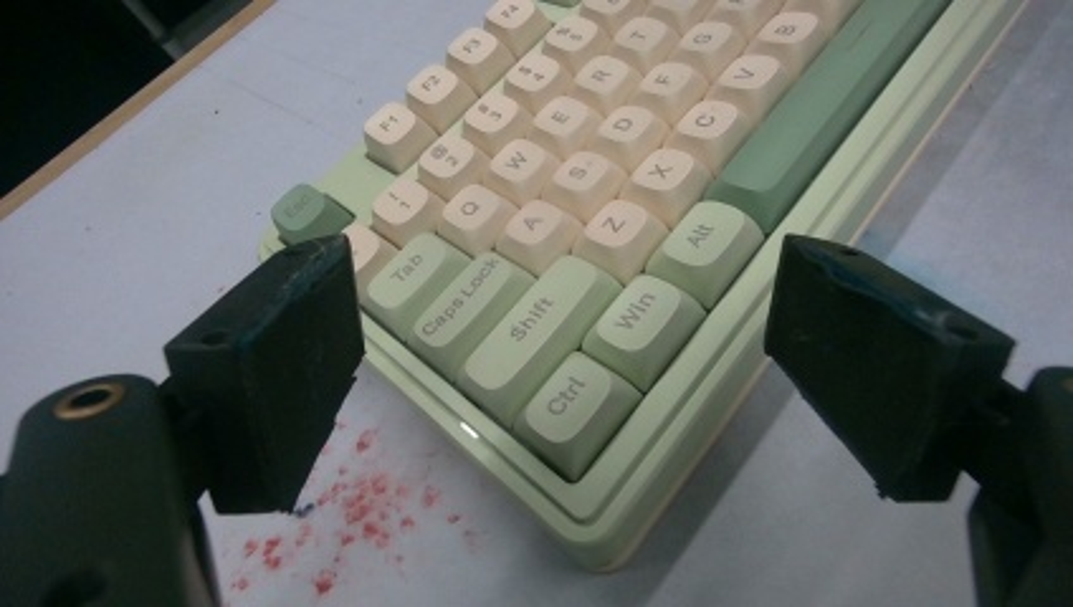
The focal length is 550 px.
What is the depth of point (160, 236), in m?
0.252
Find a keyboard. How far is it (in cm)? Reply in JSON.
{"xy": [570, 193], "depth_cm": 13.9}
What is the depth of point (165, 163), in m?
0.291
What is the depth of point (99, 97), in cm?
135.6
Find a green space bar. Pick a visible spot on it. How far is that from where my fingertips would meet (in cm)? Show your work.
Where the fingertips would meet: at (561, 280), depth ≈ 10.8 cm
Green space bar: at (780, 158), depth ≈ 12.7 cm
Forward = object depth − fingertip depth = 12.7 − 10.8 = 1.9 cm
Right of the fingertips ≈ 5.2 cm
Down from the fingertips ≈ -2.9 cm
Total distance = √(forward² + right² + down²) = √(1.9² + 5.2² + (-2.9)²) = 6.2 cm
